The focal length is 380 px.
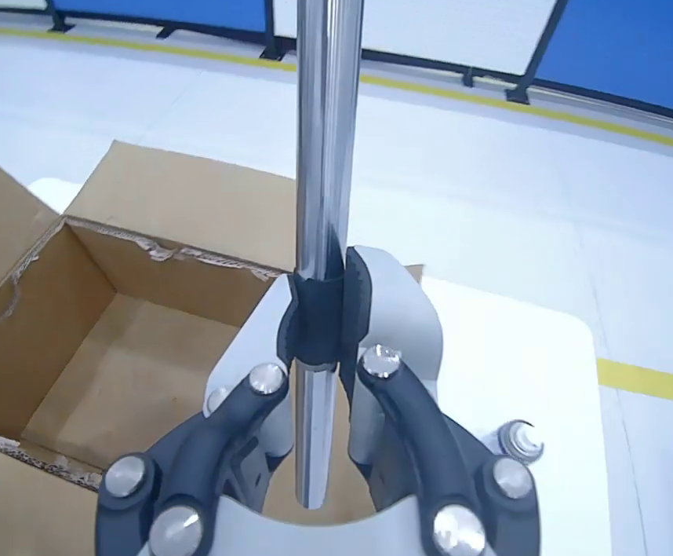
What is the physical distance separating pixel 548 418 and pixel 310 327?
19.04 inches

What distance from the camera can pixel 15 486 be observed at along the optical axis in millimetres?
262

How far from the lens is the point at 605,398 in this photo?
115.9 centimetres

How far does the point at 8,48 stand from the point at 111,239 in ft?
9.13

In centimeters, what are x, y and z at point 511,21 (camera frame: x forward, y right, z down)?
(187.4, 92.3, -134.2)

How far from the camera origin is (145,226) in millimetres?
404

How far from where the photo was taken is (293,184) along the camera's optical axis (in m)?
0.43

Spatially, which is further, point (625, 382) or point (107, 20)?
point (107, 20)

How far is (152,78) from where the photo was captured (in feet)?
6.53

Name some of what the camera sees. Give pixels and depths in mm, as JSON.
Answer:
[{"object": "rod", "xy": [323, 78], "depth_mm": 92}, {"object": "round grey cap", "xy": [514, 439], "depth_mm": 378}]

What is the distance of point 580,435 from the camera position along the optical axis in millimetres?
470

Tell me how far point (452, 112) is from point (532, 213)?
0.77 meters

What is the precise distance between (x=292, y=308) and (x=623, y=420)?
141.4 centimetres

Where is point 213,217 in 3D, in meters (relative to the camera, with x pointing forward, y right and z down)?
(0.410, -0.137, -0.061)

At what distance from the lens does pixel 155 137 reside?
1.71 meters

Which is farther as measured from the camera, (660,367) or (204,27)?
(204,27)

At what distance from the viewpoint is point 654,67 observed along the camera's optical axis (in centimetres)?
187.1

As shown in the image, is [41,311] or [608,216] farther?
[608,216]
